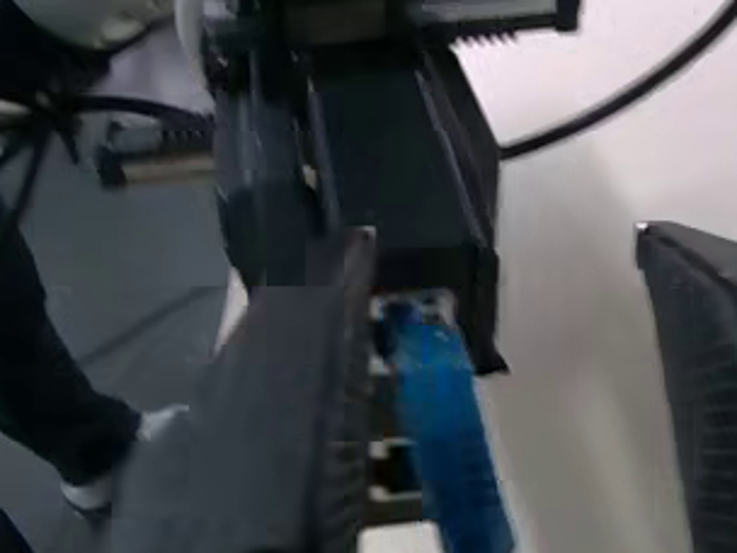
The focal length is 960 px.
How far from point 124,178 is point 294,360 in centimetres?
12.3

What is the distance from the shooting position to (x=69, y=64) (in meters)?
0.284

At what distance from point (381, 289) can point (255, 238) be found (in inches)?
1.00

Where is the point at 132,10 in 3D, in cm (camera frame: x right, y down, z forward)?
(-6.5, -7.3, 26.0)

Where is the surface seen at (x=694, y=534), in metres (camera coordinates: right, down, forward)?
(0.029, 0.023, 0.086)

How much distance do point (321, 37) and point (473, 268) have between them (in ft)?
0.214

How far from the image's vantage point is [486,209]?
0.141 meters

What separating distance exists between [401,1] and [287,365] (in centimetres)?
11.4

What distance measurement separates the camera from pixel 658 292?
94 mm

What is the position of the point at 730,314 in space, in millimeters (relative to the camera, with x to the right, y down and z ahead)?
(28, 3, 75)

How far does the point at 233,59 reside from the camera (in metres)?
0.169

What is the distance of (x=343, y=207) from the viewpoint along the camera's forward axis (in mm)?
130

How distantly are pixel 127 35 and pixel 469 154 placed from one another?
151 millimetres

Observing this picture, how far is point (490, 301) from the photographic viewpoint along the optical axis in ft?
0.431

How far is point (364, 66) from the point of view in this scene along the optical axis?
0.159 m

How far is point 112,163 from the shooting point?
0.185m

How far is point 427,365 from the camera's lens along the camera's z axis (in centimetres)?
10.5
